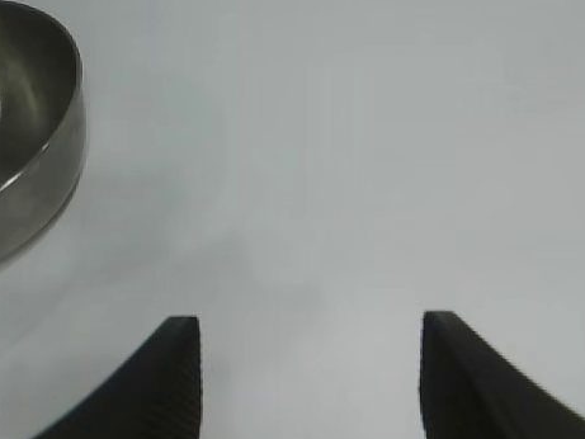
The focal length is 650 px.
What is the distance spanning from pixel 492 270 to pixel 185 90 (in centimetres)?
25.2

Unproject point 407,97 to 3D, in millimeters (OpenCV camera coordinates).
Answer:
(83, -88, 462)

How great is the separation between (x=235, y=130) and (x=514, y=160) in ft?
0.61

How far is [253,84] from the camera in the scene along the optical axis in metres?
0.48

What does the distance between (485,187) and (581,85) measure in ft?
0.42

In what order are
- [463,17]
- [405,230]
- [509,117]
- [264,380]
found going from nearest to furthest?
[264,380]
[405,230]
[509,117]
[463,17]

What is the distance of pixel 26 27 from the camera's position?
41.1 centimetres

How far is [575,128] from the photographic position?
1.428ft

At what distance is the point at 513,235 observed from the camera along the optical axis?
1.249ft

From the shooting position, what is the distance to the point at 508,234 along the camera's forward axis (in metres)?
0.38

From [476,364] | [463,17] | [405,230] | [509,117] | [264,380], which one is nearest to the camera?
[476,364]

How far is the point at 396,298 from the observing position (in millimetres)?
356

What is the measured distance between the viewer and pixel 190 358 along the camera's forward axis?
0.11 meters

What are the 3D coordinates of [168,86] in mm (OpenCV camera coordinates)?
(-92, -98, 478)

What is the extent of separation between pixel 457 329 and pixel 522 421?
0.03 metres

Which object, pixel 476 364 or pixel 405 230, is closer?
pixel 476 364

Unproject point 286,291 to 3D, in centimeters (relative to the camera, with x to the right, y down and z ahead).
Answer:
(-0.3, 4.0, 36.1)

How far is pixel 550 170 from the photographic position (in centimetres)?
41.2

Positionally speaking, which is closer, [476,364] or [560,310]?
[476,364]

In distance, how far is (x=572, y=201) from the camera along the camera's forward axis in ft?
1.30

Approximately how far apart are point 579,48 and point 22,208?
1.335 ft

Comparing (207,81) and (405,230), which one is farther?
(207,81)

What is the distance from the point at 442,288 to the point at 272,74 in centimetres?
21.6
